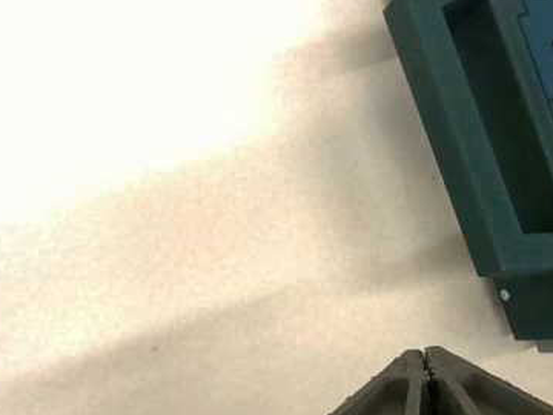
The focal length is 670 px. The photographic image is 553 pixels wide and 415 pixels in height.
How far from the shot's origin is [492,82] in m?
0.280

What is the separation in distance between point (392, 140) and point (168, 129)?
0.365 feet

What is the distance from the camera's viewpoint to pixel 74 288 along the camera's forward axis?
302mm

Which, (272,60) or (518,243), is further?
(272,60)

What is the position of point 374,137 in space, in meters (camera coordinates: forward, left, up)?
(0.342, -0.051, 0.036)

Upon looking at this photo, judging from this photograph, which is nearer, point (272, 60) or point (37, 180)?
point (37, 180)

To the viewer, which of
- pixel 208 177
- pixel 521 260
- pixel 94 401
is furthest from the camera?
pixel 208 177

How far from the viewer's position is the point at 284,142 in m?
0.333

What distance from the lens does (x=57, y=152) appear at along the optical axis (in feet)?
1.024

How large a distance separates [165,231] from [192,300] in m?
0.034

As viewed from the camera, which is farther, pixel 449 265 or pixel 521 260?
pixel 449 265

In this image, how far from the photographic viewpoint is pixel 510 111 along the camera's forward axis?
27.3 centimetres

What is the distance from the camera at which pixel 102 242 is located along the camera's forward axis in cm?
30.8

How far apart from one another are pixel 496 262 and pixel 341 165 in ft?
0.363

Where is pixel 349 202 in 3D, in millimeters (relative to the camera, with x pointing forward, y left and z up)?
(333, -37, 3)

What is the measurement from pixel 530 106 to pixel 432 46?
0.047 meters

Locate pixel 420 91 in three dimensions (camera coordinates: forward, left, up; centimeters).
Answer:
(26.9, -5.9, 4.7)

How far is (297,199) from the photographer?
32.8 cm

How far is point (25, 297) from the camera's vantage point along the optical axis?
297mm

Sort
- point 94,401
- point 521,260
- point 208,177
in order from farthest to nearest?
1. point 208,177
2. point 94,401
3. point 521,260

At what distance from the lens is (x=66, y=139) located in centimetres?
31.4

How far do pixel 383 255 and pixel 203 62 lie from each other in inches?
5.03

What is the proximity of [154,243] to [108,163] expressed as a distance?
0.041 metres
